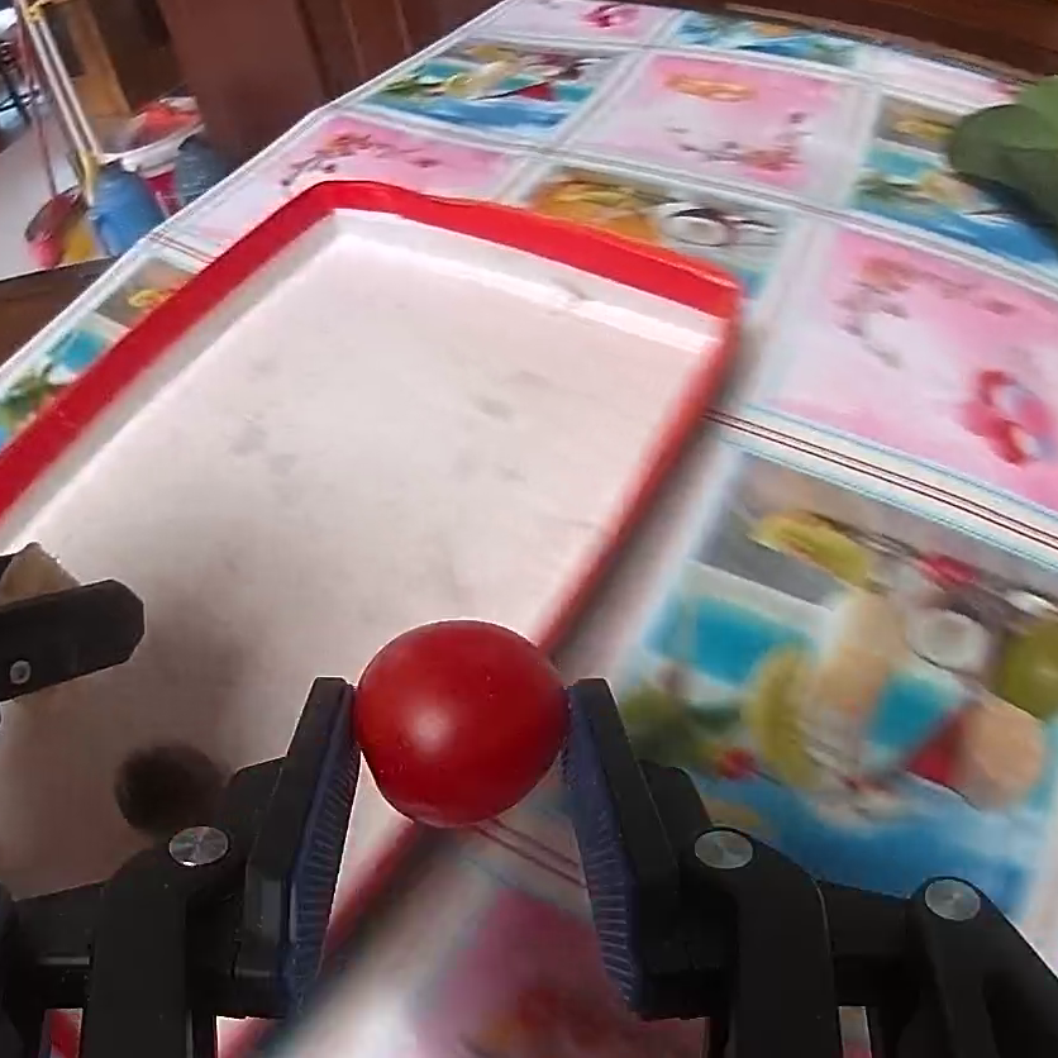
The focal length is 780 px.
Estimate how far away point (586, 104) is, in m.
0.401
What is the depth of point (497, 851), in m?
0.171
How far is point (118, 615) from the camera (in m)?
0.165
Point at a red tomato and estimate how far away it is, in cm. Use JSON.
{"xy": [460, 713], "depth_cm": 10.5}
